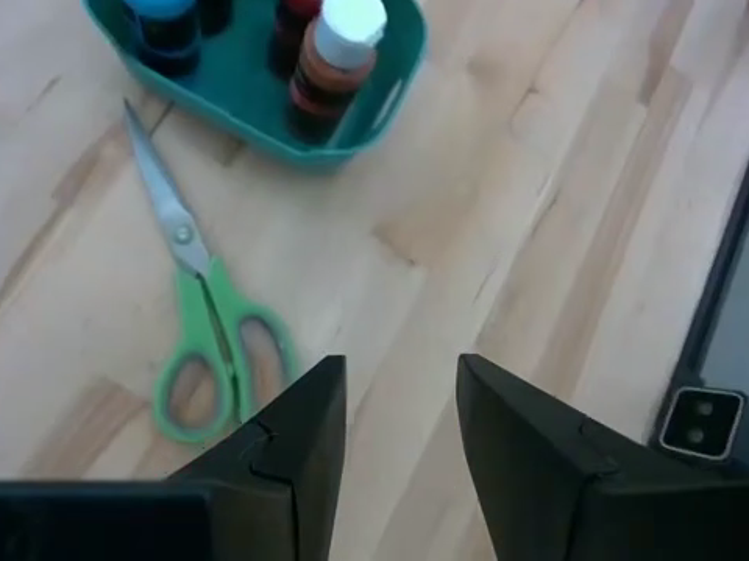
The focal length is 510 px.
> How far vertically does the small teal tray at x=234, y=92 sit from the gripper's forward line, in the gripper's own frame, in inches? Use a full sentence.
The gripper-frame vertical offset from the gripper line to the small teal tray comes out to 2.4 inches up.
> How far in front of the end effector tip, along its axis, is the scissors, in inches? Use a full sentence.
For the fingertips to be even with the scissors, the arm must advance 5.8 inches.
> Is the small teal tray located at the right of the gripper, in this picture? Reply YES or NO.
NO
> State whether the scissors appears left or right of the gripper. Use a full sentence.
Aligning the TCP with the scissors requires a shift to the left.
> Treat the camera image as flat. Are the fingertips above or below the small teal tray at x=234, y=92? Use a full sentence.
In the camera image, the fingertips are below the small teal tray at x=234, y=92.
